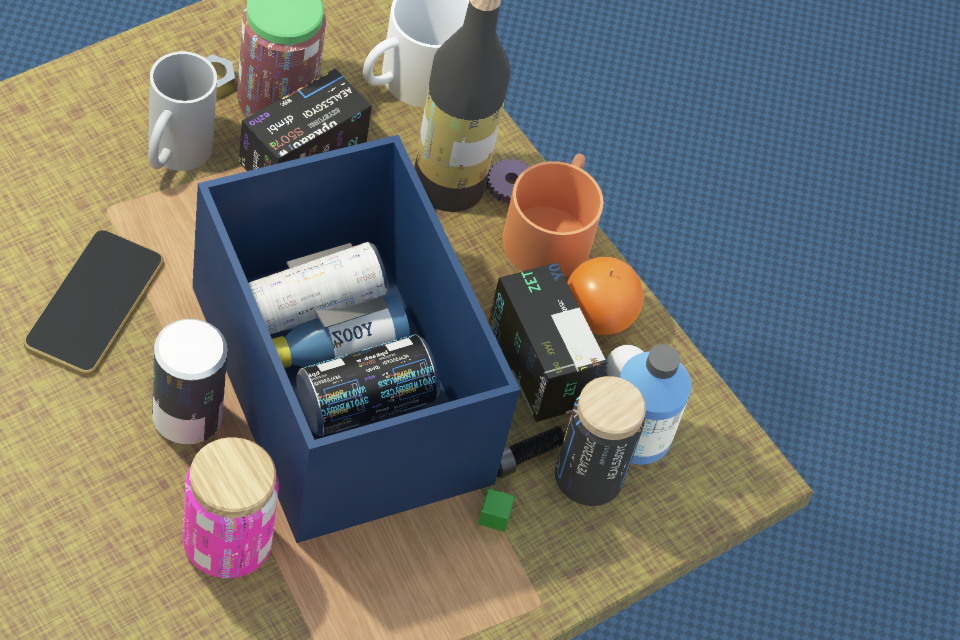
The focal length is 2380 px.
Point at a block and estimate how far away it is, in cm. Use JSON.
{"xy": [496, 510], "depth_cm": 220.8}
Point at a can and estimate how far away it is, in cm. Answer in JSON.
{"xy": [189, 381], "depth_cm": 213.9}
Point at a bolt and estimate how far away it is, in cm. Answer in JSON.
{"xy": [529, 449], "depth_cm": 225.4}
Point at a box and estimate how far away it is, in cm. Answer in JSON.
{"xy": [545, 339], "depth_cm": 226.0}
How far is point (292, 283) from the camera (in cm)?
223.6
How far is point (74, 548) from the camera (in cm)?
216.0
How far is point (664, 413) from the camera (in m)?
2.212
